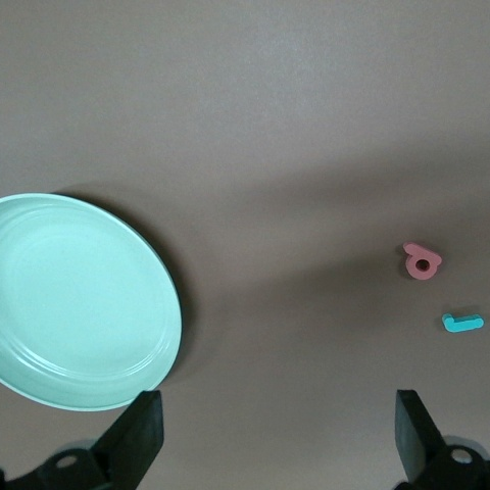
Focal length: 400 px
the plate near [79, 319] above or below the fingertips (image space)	above
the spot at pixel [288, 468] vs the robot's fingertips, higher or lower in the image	lower
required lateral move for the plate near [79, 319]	left
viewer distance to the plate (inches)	13.6
